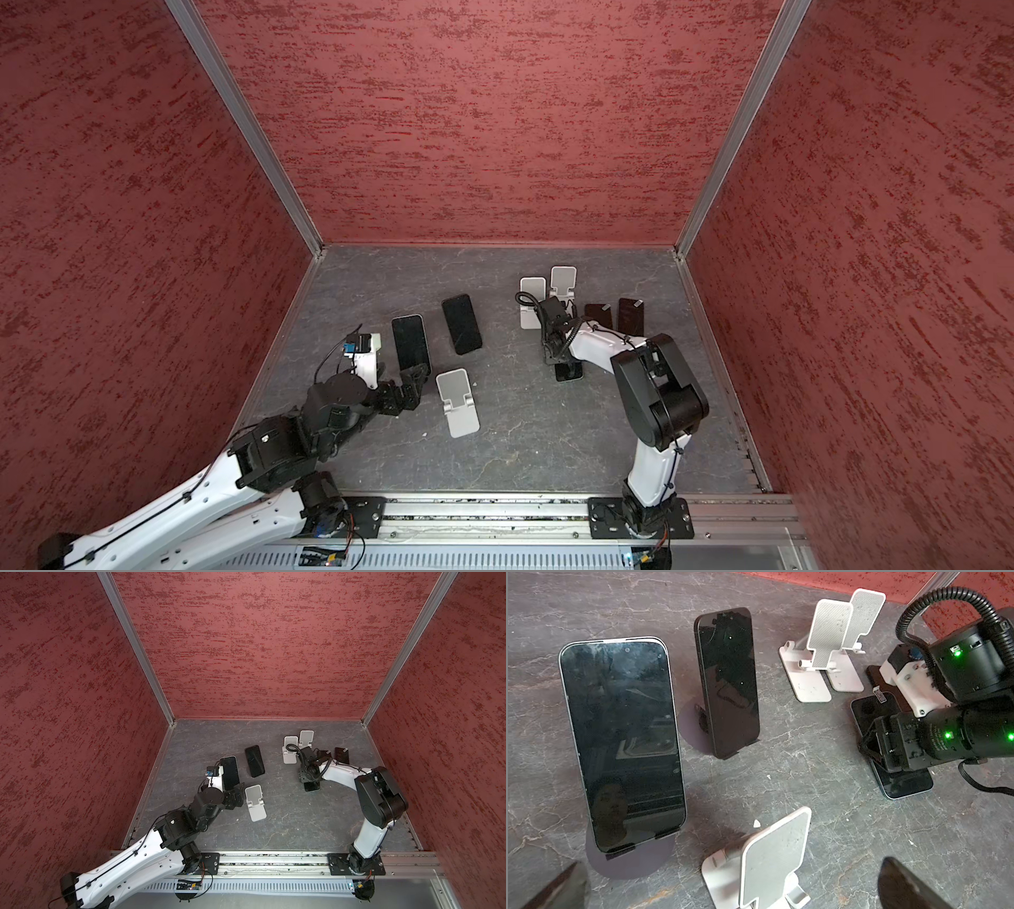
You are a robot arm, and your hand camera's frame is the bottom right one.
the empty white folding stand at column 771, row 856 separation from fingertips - 132 millimeters.
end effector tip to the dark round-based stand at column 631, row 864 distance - 219 millimeters.
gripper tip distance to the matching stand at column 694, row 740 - 275 millimeters.
